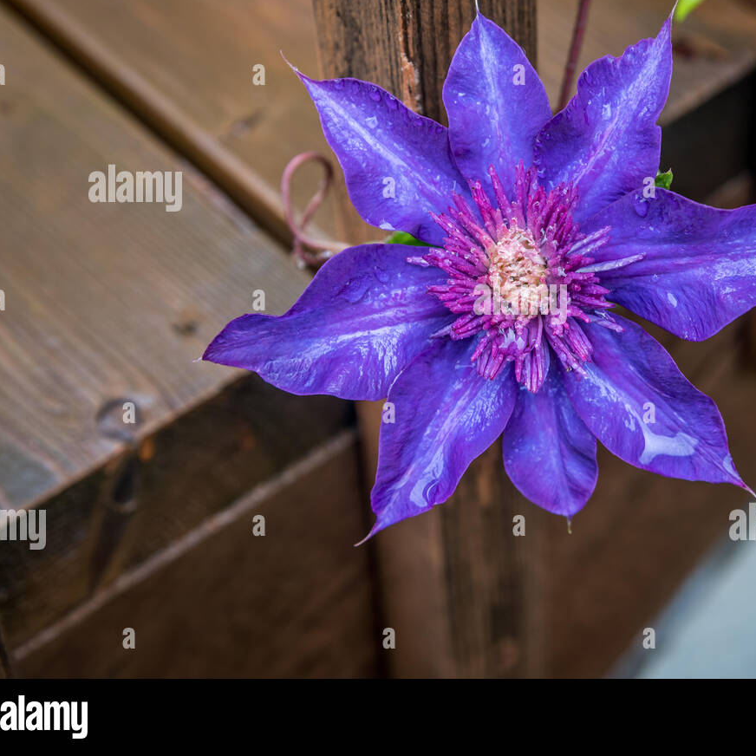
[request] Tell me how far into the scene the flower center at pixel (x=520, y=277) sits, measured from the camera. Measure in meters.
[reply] 0.35 meters.
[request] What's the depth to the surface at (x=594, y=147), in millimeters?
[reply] 355 millimeters.
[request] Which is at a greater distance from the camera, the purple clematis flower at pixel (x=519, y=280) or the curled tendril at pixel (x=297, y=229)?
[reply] The curled tendril.
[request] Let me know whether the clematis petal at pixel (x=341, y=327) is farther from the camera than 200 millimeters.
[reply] Yes.
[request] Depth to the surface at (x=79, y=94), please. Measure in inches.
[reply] 21 inches.
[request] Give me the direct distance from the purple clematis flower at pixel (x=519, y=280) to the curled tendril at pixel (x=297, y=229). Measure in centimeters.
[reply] 9 centimeters.
